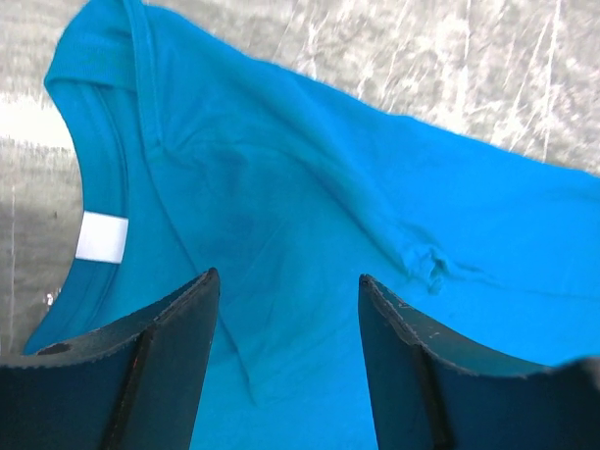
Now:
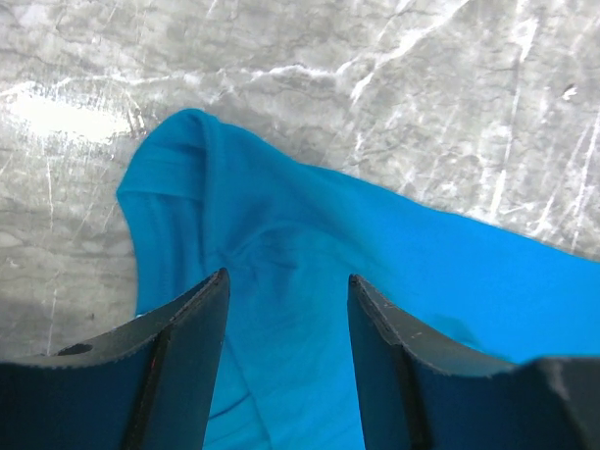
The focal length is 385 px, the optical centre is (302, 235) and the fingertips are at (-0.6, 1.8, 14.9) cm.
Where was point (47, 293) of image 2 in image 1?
[5, 190]
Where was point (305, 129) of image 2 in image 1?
[255, 21]
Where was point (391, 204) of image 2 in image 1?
[347, 108]
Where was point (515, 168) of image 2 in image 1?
[476, 64]
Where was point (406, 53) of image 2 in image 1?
out of view
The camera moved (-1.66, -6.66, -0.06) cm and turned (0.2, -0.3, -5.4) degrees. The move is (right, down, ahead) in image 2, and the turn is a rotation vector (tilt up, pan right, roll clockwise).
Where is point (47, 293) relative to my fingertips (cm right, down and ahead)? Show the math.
In image 1: (5, 190)
Lens distortion: small
With the camera's turn undone = (5, 190) rotated by (-0.2, 0.3, 5.4) degrees = (14, 164)
Shift in y = 164 - 293 = -129 px
Pixels from centre = 164 - 235 = -71 px
Depth = (focal length * move down - pixels from centre * move ahead) / shift = (385 * (-6.66) - (-71) * (-0.06)) / (-129) = (-2564.1 - 4.26) / (-129) = -2568.36 / (-129) = 19.9 cm
Right of the camera: about -13.4 cm
Down from the camera: about 3.0 cm
Offset = (right, down, depth) - fingertips = (-13.4, 3.0, 19.9) - (-0.6, 1.8, 14.9) = (-12.8, 1.2, 5.0) cm
Between the fingers? no
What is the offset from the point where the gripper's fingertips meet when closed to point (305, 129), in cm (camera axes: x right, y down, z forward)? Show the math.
In image 1: (255, 21)
Lens distortion: small
With the camera's turn undone = (255, 21) rotated by (-0.2, 0.3, 5.4) degrees = (277, 19)
Shift in y = 19 - 129 = -110 px
Pixels from centre = 19 - 235 = -216 px
Depth = (focal length * move down - pixels from centre * move ahead) / shift = (385 * (-6.66) - (-216) * (-0.06)) / (-110) = (-2564.1 - 12.96) / (-110) = -2577.06 / (-110) = 23.4 cm
Right of the camera = (x - centre x) * depth / focal length = (305 - 302) * 23.4 / 385 = 0.2 cm
Down from the camera = (y - centre y) * depth / focal length = (129 - 235) * 23.4 / 385 = -6.4 cm
Offset = (right, down, depth) - fingertips = (0.2, -6.4, 23.4) - (-0.6, 1.8, 14.9) = (0.8, -8.2, 8.5) cm
Between the fingers? no
